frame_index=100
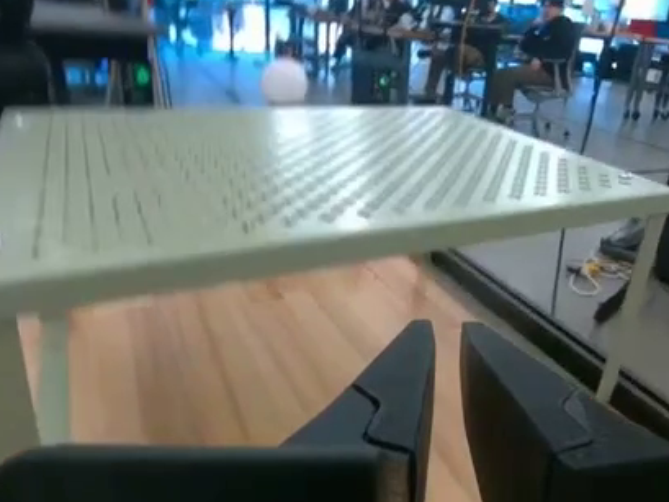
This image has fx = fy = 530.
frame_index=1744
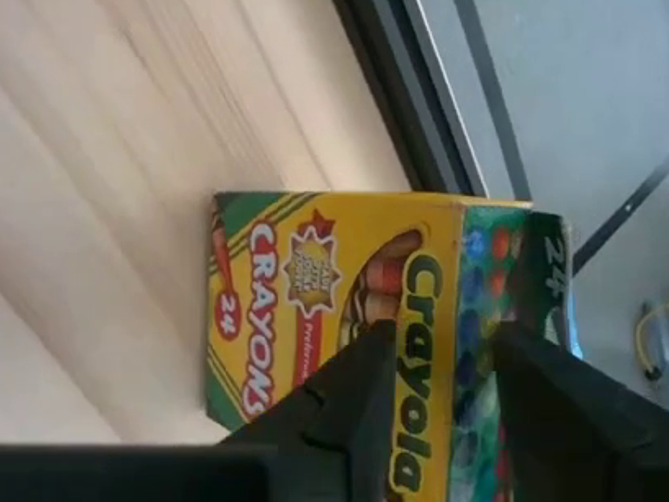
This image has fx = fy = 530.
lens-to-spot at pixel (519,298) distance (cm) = 10.4
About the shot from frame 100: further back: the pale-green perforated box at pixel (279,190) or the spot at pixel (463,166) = spot at pixel (463,166)
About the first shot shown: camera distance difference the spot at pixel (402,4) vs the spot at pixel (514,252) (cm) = 188.1
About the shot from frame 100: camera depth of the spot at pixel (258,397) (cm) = 33.8
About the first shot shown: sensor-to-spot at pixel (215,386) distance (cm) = 34.7
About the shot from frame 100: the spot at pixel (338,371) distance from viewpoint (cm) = 36.2
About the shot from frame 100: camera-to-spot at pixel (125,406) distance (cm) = 33.2
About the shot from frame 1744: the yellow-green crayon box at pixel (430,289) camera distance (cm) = 9.8
